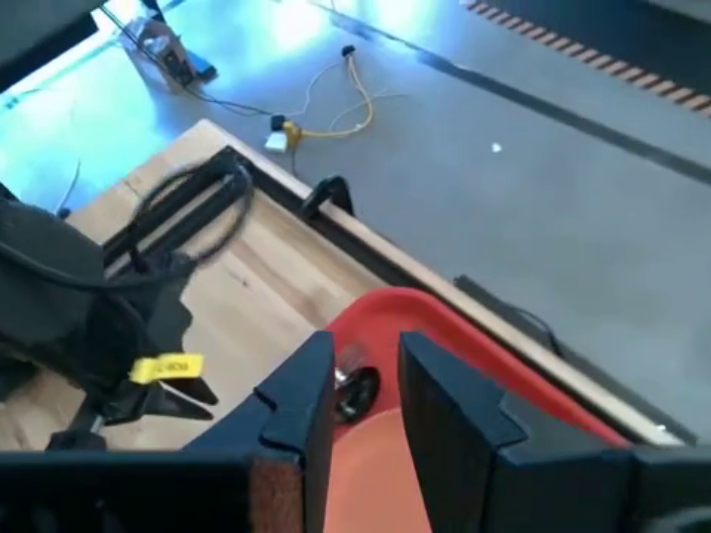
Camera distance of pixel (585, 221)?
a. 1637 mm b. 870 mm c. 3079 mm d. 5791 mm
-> a.
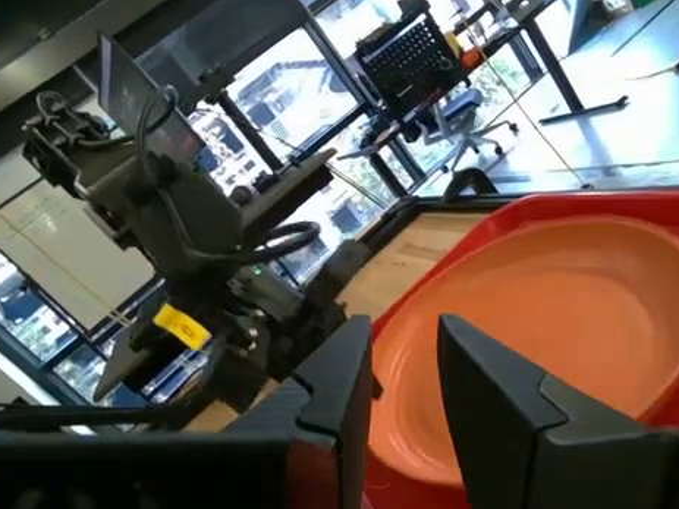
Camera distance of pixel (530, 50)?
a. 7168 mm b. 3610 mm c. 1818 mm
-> b.
